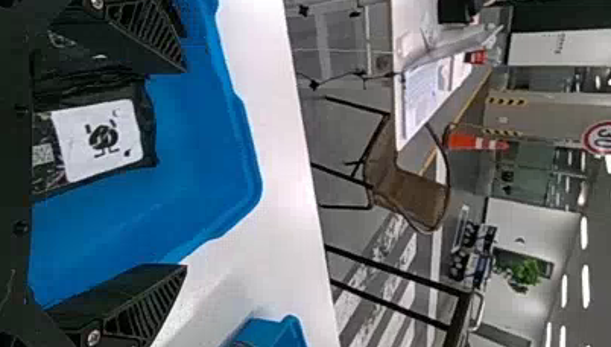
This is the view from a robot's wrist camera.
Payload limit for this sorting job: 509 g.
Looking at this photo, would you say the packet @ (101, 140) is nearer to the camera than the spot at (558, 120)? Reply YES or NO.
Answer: YES
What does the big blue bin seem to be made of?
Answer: Molded plastic
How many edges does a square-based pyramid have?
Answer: A square-based pyramid has eight edges.
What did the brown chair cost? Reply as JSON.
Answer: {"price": null, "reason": "The photo can't show what the chair cost."}
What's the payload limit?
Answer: The payload limit for this job is 509 g.
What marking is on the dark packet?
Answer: It has a white label with a black graphic printed on it.
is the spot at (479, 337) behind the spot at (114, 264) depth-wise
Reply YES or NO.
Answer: YES
